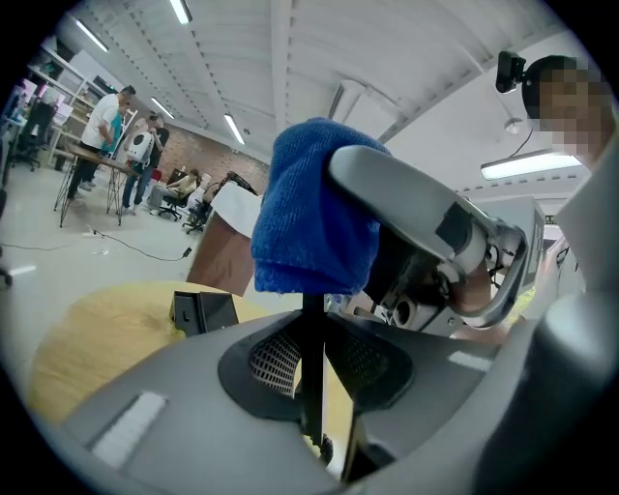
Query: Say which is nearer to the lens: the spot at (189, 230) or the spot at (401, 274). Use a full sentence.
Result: In the depth comparison of the spot at (189, 230) and the spot at (401, 274), the closer one is the spot at (401, 274).
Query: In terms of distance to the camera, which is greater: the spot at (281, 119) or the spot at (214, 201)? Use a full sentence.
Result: Depth comparison of the spot at (281, 119) and the spot at (214, 201): the farther is the spot at (281, 119).
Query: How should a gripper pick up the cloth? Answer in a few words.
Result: Pinch a fold and lift.
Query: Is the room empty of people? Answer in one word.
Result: No
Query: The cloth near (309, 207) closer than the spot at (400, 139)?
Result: Yes
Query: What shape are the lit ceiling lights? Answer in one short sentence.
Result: The ceiling lights are long and narrow.
